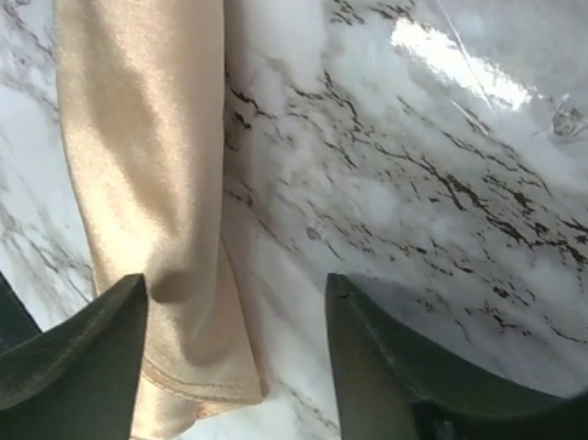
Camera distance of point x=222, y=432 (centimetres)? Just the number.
22.4

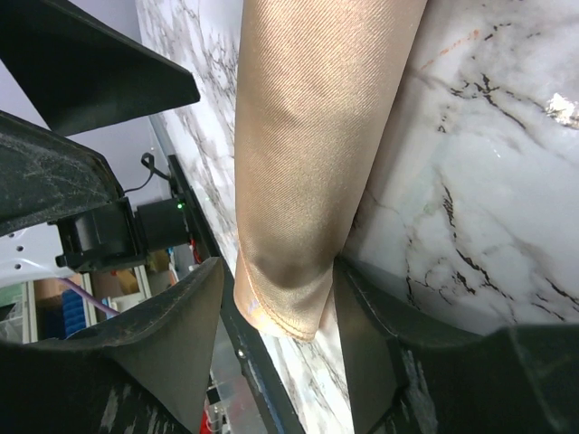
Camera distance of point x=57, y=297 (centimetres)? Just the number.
230.2

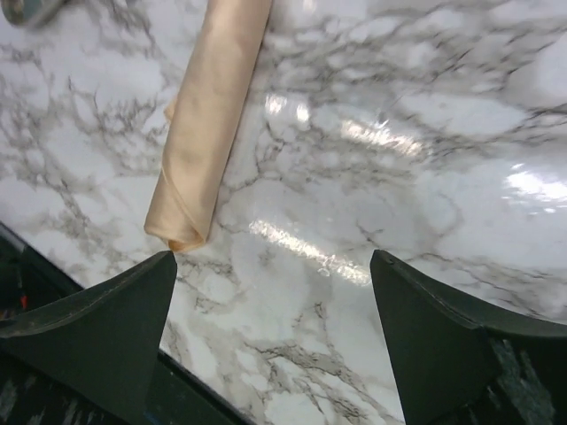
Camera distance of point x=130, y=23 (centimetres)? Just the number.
35.2

